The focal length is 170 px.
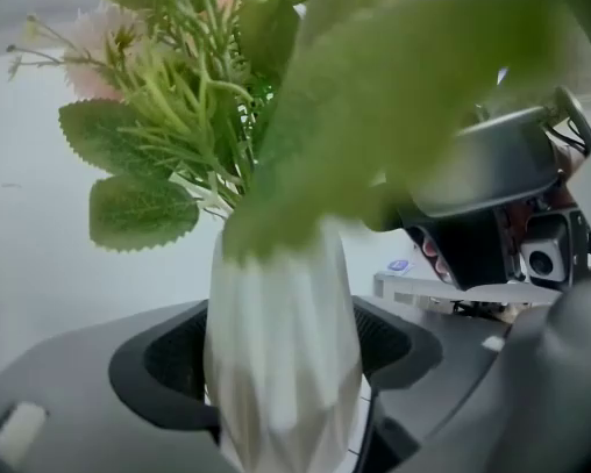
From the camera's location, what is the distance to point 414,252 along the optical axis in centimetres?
98.8

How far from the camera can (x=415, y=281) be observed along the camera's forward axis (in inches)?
23.67

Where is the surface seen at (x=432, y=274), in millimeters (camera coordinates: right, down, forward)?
(537, 162, 603)

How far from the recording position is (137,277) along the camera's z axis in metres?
0.21

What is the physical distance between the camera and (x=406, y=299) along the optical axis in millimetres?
638

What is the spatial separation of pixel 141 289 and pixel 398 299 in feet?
2.67

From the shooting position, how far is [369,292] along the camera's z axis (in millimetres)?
671

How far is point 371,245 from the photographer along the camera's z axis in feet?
2.25

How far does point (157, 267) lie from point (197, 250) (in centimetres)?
7.0

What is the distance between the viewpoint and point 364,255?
645mm

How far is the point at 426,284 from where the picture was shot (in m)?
0.58

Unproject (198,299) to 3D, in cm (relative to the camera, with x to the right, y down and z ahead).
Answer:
(-16.4, 11.2, 27.2)

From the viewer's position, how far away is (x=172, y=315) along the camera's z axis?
0.236 ft

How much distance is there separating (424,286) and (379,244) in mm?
249

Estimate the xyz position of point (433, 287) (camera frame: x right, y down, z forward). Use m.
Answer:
(0.505, 0.198, 0.557)
